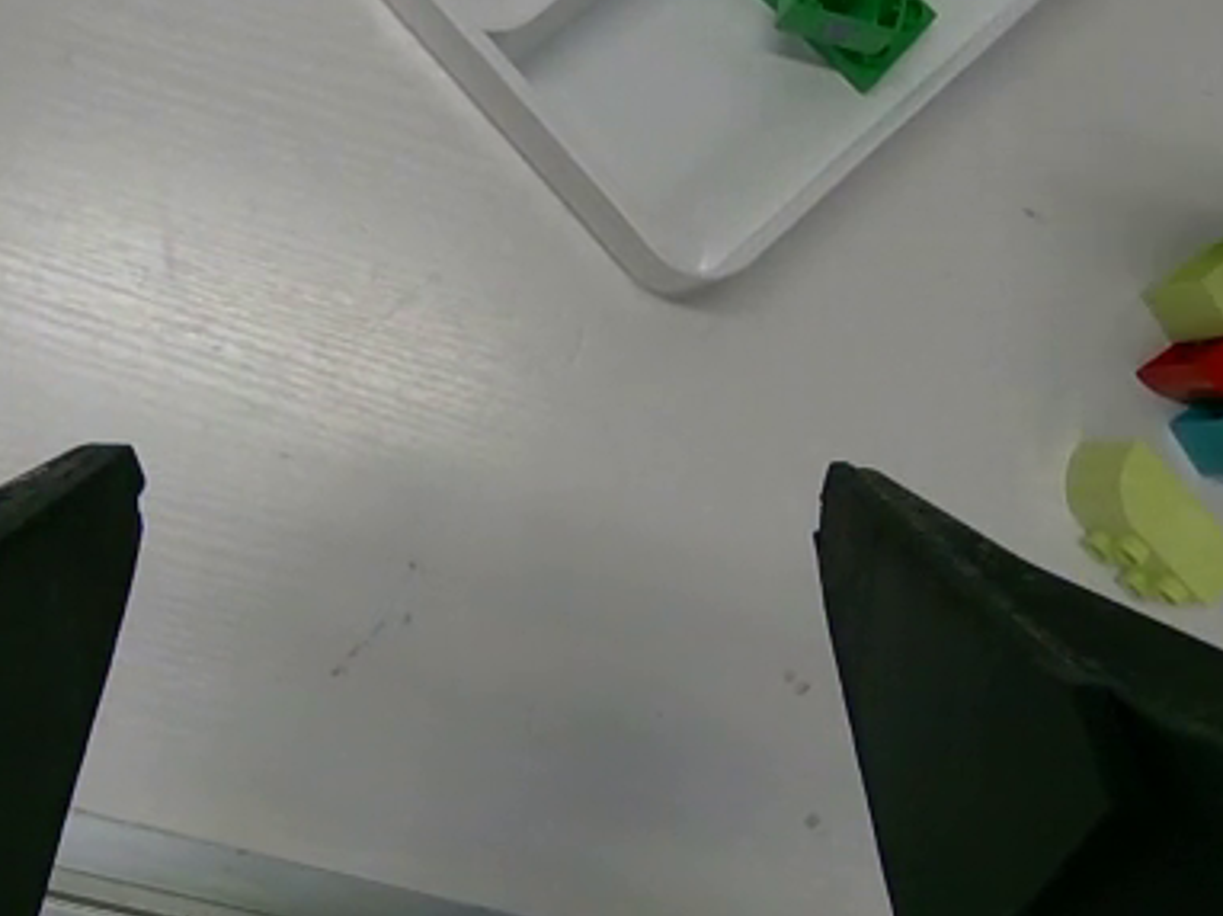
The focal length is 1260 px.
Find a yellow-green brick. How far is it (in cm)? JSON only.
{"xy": [1150, 533], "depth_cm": 35.1}
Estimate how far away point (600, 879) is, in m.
0.360
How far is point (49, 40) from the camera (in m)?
0.363
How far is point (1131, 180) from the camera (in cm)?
39.2
